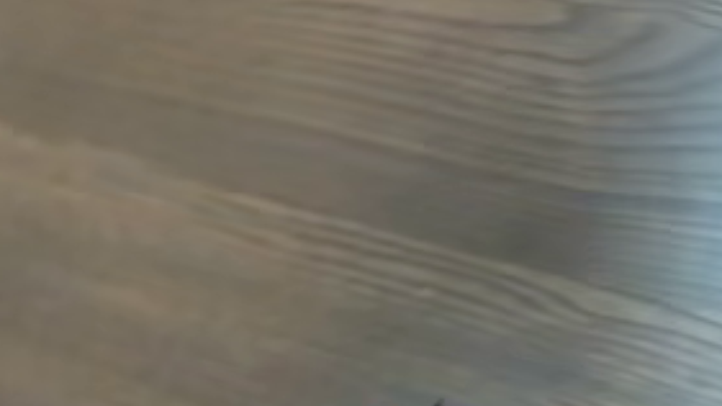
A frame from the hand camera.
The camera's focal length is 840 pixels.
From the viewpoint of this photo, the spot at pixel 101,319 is 459 mm away.
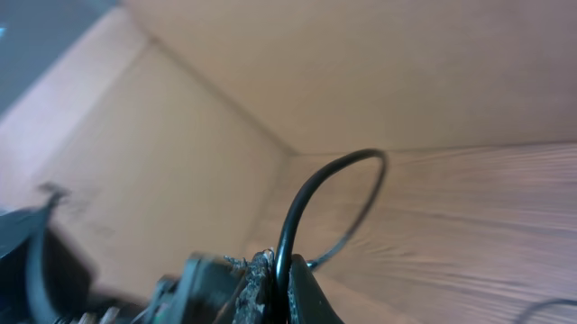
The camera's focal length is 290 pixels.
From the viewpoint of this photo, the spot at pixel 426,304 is 526 mm away.
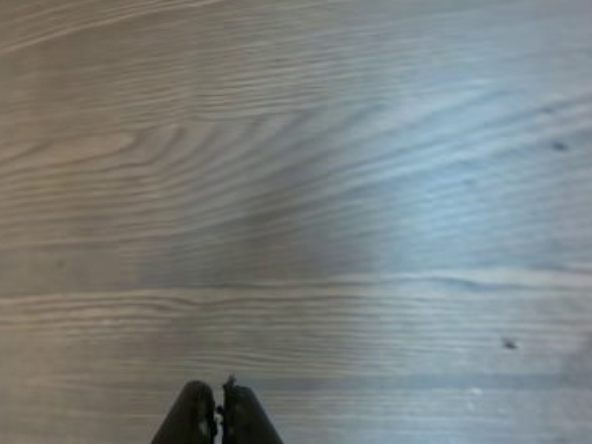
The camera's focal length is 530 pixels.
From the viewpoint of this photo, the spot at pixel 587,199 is 373 mm away.
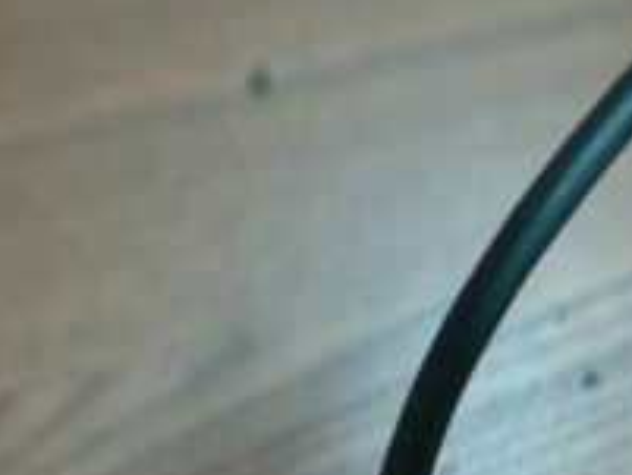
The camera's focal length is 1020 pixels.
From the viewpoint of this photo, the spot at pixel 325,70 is 384 mm away.
